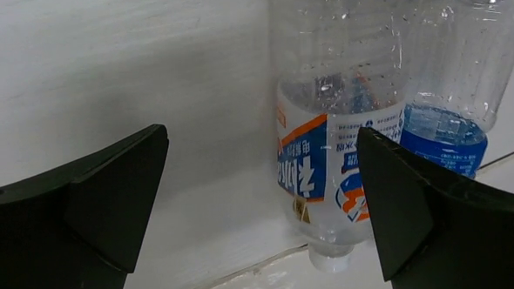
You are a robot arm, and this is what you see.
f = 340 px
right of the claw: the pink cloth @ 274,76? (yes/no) I can't answer that: there isn't a pink cloth in the photo.
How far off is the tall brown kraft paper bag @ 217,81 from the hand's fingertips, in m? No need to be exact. I don't see a tall brown kraft paper bag.
The distance from the gripper fingertips to the blue label @ 443,141 is what, in m? No need to be exact. Around 0.13 m, I'd say.
Where in the image do you see a white-blue label, and how far from the camera (in m)? 335,118, 0.17 m
